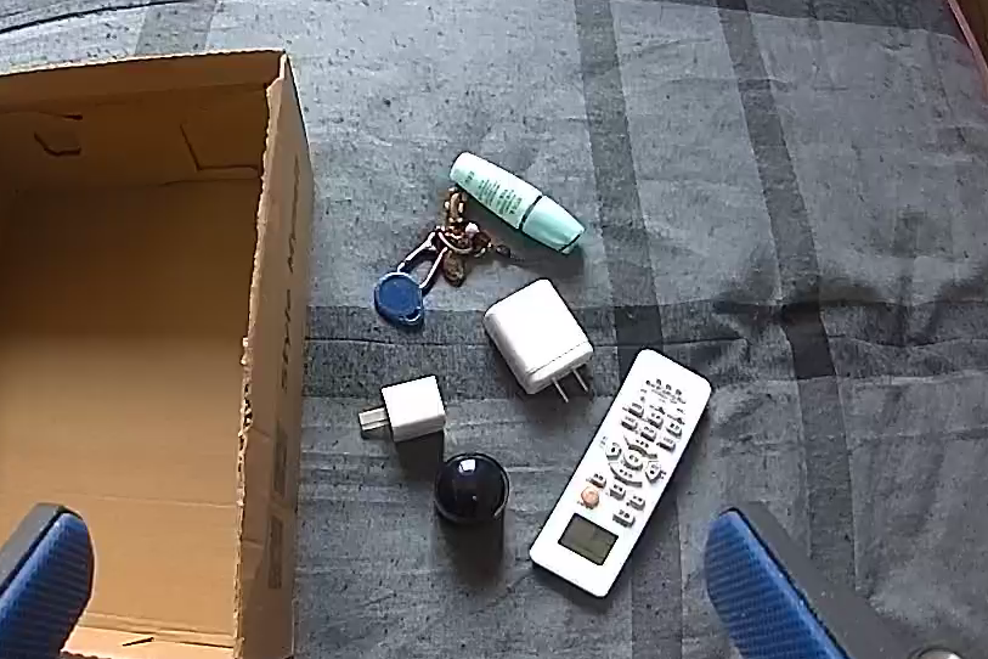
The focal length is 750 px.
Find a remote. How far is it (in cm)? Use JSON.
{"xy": [616, 484], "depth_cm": 37.4}
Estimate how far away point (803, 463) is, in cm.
38.1
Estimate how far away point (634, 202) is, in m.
0.451
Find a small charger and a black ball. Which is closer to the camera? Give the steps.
Small charger: at (542, 342), depth ≈ 40.1 cm
Black ball: at (468, 490), depth ≈ 36.0 cm
Depths: 36.0 < 40.1
Closer: black ball
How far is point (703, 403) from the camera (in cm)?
38.9
